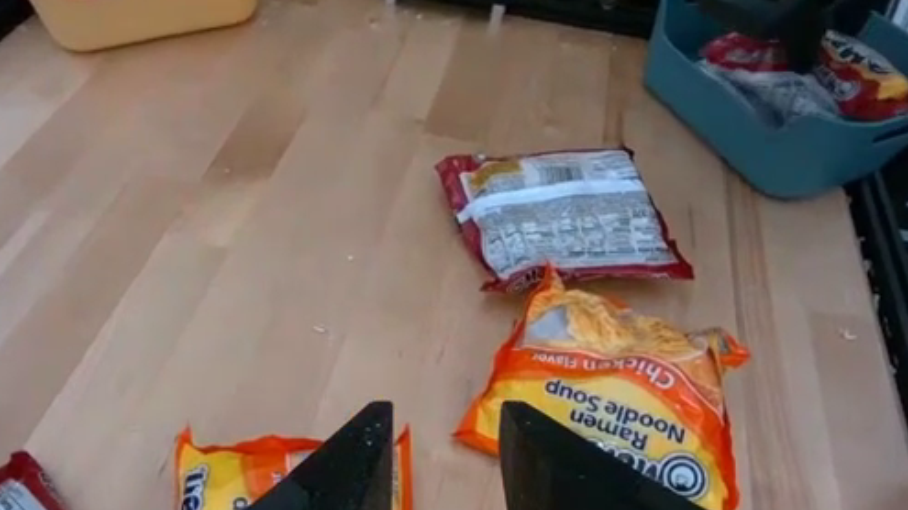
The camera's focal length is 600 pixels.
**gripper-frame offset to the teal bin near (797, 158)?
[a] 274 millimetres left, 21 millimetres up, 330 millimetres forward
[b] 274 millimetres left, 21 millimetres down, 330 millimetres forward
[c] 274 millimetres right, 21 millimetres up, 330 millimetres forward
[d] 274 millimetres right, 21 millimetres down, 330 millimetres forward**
c

